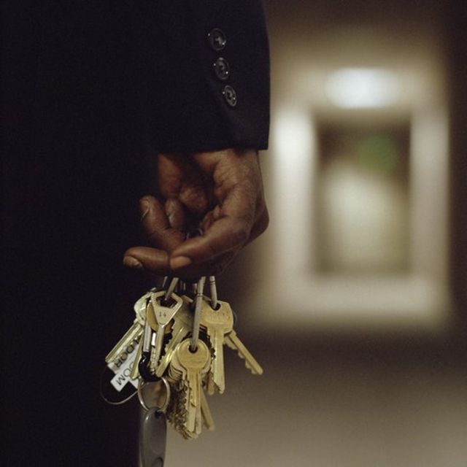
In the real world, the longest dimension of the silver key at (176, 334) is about 5cm.
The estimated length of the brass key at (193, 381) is 6cm.
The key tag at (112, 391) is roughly 2cm across.
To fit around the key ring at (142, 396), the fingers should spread 2cm.
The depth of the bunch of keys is 54cm.
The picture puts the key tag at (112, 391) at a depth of 62cm.
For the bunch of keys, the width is 9cm.
